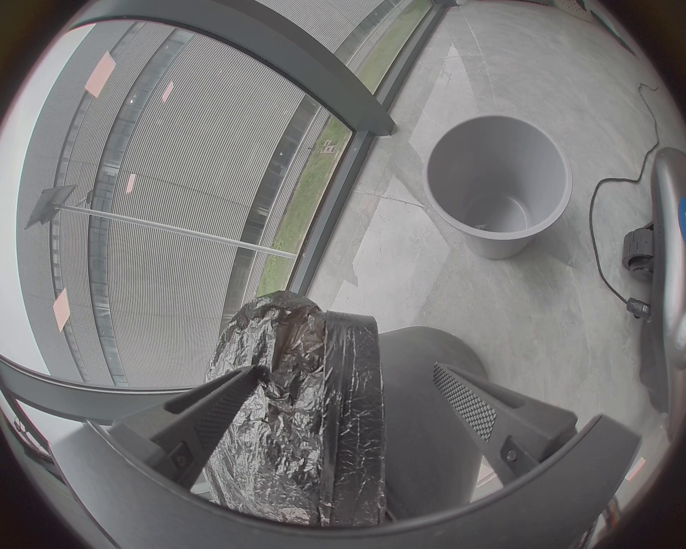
depth of the point at (184, 324)
about 22.3 inches
Which of these two is further from the camera: the point at (399, 197), the point at (341, 201)?
the point at (341, 201)
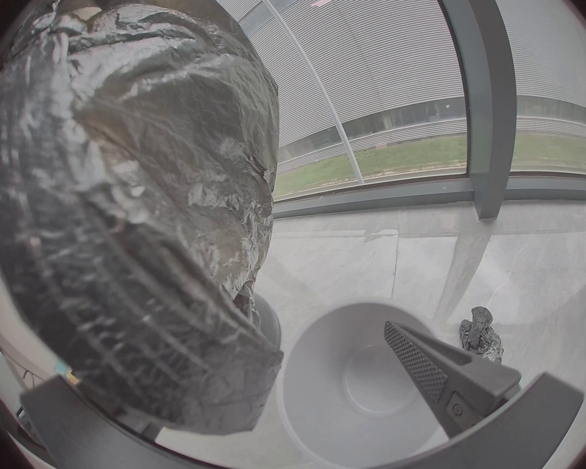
depth of the point at (315, 245)
about 26.5 inches
Which of these two is further from the camera: the point at (285, 395), the point at (445, 247)?
the point at (445, 247)
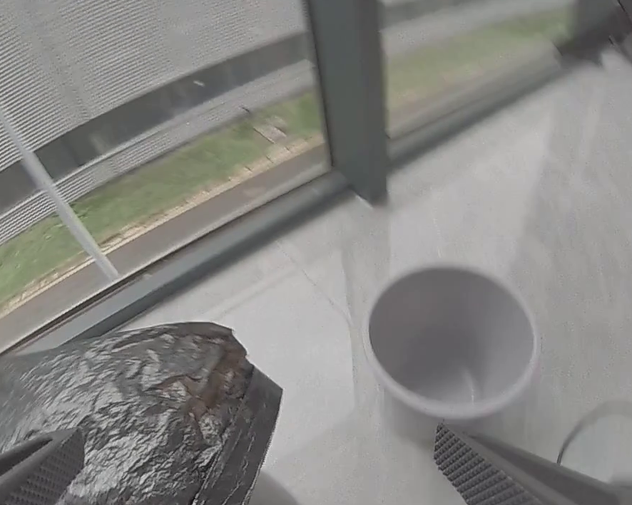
depth of the point at (563, 47)
about 58.0 inches
Which of these two is further from the camera: the point at (578, 321), the point at (121, 23)?
the point at (578, 321)
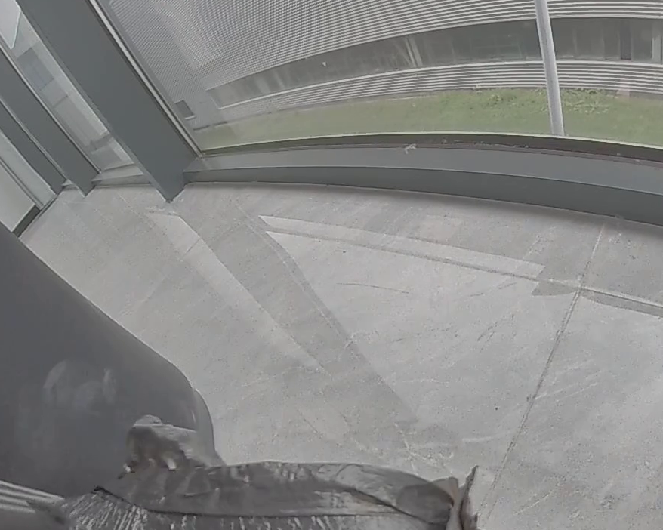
depth of the point at (655, 138)
about 14.4 inches
Which of these two is further from the camera: the point at (622, 121), the point at (374, 176)?
the point at (374, 176)
